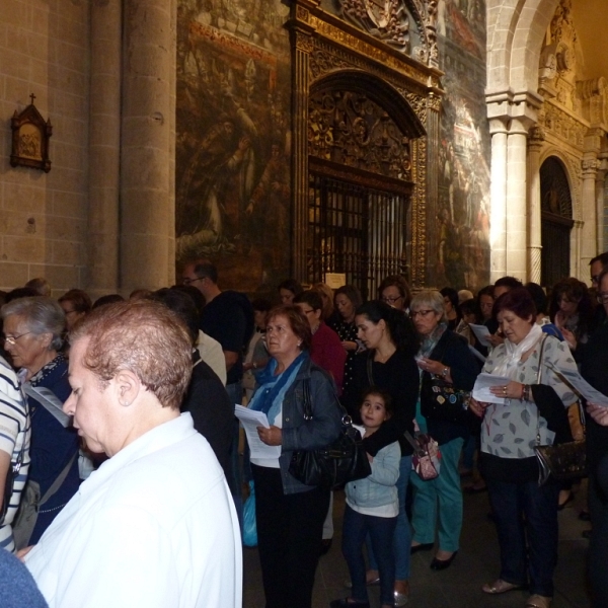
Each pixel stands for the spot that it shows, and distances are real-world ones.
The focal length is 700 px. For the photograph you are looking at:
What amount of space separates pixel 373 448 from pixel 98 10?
18.4 ft

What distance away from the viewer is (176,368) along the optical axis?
1425mm

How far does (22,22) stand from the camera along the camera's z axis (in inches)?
257

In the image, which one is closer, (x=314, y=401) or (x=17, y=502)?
(x=17, y=502)

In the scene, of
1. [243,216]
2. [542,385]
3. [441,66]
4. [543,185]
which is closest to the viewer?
[542,385]

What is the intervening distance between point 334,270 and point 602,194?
44.8 ft

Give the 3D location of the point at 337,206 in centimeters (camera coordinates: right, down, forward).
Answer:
(56, -162, 1155)

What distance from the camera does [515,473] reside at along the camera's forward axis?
3820 millimetres

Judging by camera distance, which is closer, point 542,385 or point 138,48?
point 542,385

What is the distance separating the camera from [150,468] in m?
1.26

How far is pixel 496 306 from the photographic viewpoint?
3.97 metres

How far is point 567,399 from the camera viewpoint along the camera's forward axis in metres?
3.75

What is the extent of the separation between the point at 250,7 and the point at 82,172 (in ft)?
11.7

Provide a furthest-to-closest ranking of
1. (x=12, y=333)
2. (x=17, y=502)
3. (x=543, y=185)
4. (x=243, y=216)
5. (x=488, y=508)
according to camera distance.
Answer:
1. (x=543, y=185)
2. (x=243, y=216)
3. (x=488, y=508)
4. (x=12, y=333)
5. (x=17, y=502)

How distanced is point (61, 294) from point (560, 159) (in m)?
16.3

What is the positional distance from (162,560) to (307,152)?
9.43 metres

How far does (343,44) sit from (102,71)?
5054 mm

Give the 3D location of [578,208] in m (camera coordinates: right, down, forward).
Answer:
(8.16, -2.85, 20.72)

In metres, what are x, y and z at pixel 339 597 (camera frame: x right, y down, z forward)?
(0.21, 1.71, 4.07)

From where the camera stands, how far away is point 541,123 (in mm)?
17922

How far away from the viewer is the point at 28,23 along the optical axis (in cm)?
659

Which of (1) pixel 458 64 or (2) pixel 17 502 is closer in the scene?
(2) pixel 17 502

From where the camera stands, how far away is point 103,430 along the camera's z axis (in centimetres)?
137
